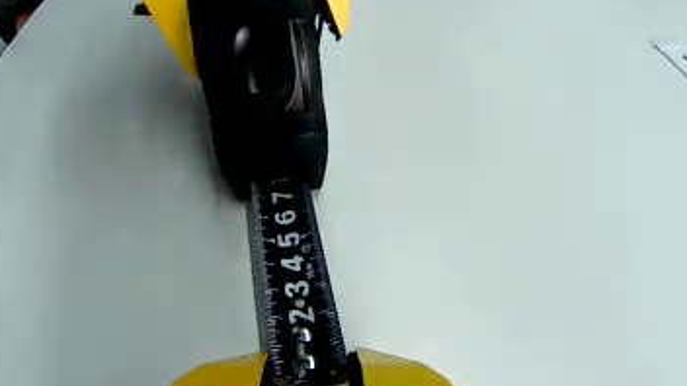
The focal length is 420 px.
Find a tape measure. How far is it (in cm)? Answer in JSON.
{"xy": [297, 314], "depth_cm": 12.3}
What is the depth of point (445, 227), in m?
0.156
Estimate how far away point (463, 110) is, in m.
0.202
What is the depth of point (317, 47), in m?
0.146
